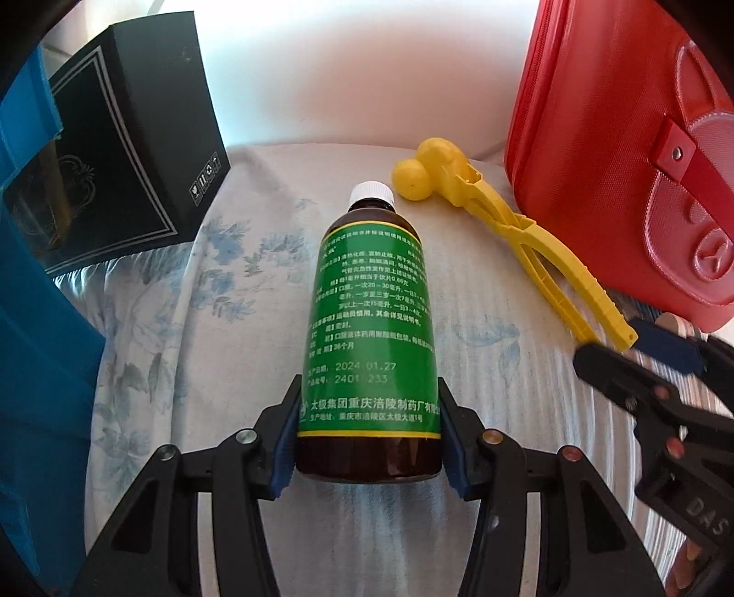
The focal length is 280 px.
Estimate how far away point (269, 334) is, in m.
0.165
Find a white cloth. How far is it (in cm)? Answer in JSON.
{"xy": [202, 322], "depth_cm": 16.8}
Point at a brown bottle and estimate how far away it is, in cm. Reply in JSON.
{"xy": [370, 421], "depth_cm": 7.8}
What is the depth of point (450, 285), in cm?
18.0
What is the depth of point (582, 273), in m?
0.120
